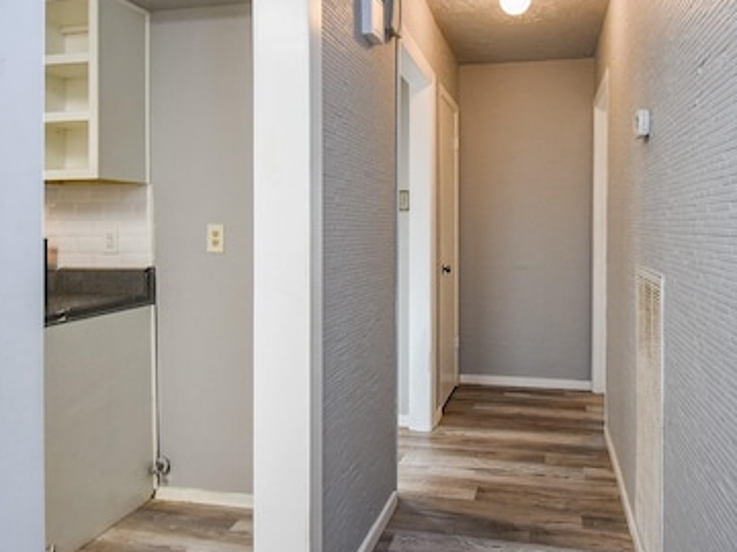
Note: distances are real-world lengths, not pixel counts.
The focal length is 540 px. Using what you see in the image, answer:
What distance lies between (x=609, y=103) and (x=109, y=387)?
2674 mm

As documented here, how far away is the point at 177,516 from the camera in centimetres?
245

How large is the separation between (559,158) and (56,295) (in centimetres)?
314

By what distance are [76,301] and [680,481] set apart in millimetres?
2254

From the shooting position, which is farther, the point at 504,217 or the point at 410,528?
the point at 504,217

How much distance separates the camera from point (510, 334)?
4.02 meters

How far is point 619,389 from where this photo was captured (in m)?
2.45

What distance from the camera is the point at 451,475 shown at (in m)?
2.70

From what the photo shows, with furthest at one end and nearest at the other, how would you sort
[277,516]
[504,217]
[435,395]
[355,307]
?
1. [504,217]
2. [435,395]
3. [355,307]
4. [277,516]

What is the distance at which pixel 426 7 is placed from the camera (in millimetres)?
2809

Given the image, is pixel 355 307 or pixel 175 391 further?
pixel 175 391

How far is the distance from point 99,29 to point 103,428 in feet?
5.15

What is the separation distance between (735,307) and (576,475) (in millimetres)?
1940

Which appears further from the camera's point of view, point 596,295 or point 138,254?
point 596,295

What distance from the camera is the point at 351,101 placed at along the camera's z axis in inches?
69.5

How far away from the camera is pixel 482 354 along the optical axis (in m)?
4.10

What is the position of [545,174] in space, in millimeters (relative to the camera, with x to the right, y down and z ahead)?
(1316, -750, 3814)

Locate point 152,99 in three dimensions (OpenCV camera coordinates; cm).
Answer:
(-93, -79, 246)

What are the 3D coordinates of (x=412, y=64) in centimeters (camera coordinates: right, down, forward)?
(23, -108, 267)

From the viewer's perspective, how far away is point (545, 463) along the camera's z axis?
276 cm

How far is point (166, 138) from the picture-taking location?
2453mm

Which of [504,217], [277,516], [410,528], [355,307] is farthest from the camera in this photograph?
[504,217]

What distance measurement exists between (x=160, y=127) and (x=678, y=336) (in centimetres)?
220
